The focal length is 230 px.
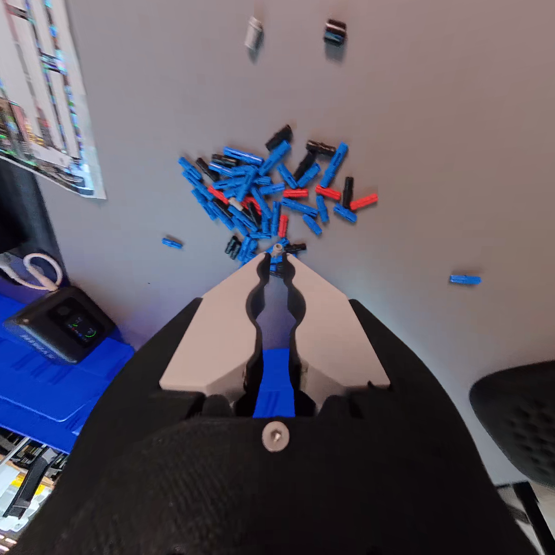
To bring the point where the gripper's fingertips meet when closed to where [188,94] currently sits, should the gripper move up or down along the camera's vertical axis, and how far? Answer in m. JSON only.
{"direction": "up", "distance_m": 0.088}

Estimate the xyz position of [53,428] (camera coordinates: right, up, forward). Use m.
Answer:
(-0.367, -0.247, 0.382)

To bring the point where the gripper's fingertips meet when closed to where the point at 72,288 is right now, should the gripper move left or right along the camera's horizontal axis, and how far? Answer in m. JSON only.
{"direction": "left", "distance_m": 0.232}

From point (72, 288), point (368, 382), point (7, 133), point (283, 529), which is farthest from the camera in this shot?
point (72, 288)

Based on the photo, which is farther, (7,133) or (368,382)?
(7,133)

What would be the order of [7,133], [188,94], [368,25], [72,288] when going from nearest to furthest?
[368,25] → [188,94] → [7,133] → [72,288]

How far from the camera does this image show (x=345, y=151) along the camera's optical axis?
12.5 cm

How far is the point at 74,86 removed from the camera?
0.462 feet

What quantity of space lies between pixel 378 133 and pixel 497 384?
8.37 inches

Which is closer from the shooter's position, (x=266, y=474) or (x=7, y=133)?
(x=266, y=474)

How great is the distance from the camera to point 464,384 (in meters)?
0.209

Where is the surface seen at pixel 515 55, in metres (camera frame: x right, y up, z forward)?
(0.096, 0.090, 0.094)

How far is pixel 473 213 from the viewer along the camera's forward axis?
0.429ft

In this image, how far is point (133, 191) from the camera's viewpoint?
6.95 inches

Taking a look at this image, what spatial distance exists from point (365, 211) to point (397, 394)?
0.112 meters

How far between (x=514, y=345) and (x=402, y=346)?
16.9cm

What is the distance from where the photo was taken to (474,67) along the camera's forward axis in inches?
3.90

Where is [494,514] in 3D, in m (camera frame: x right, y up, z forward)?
(0.040, -0.044, 0.043)

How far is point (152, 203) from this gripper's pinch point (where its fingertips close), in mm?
109

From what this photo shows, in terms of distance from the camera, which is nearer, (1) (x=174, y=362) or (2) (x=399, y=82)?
(1) (x=174, y=362)

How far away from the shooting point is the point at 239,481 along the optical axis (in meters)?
0.044

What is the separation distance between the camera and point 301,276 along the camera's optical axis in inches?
4.33

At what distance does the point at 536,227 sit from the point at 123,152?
256mm

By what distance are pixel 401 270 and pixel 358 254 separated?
31 mm

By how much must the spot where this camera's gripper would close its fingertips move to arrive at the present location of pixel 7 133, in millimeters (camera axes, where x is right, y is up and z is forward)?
(-198, 91, 18)

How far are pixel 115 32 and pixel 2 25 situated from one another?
0.070 meters

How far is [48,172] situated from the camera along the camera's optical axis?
0.180 meters
